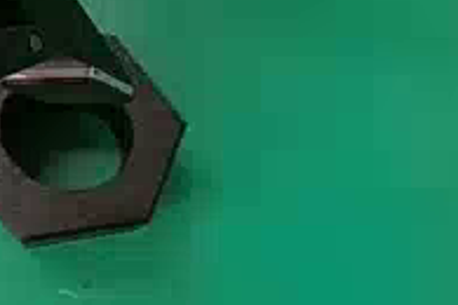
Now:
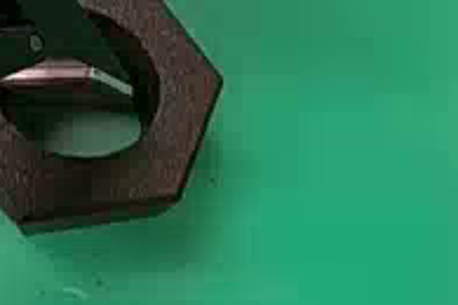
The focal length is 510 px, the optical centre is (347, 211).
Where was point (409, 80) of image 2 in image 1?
[363, 105]
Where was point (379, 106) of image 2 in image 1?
[334, 129]
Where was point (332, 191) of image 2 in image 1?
[291, 205]
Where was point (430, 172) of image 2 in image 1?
[381, 187]
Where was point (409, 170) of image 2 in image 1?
[361, 185]
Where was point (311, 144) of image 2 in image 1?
[273, 164]
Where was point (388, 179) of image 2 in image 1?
[342, 194]
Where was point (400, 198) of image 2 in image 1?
[352, 210]
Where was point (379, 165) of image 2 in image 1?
[334, 181]
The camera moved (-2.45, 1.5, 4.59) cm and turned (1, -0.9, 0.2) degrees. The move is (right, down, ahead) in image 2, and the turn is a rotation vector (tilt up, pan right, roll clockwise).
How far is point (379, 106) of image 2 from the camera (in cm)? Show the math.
Same point in image 1: (334, 129)
Lens distortion: small
With the camera's turn undone = (334, 129) rotated by (-1, 0.9, -0.2) degrees = (342, 138)
Parallax in x = 342 - 379 = -37 px
Pixels from centre = 342 - 347 = -5 px
Depth = (focal length * move right - pixels from centre * move ahead) / parallax = (510 * (-2.45) - (-5) * 4.59) / (-37) = (-1249.5 - (-22.95)) / (-37) = -1226.55 / (-37) = 33.1 cm
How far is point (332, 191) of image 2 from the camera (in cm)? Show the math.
Same point in image 1: (291, 205)
Lens distortion: small
With the camera's turn undone = (291, 205) rotated by (-1, 0.9, -0.2) degrees = (299, 214)
Parallax in x = 299 - 332 = -33 px
Pixels from centre = 299 - 347 = -48 px
Depth = (focal length * move right - pixels from centre * move ahead) / parallax = (510 * (-2.45) - (-48) * 4.59) / (-33) = (-1249.5 - (-220.32)) / (-33) = -1029.18 / (-33) = 31.2 cm
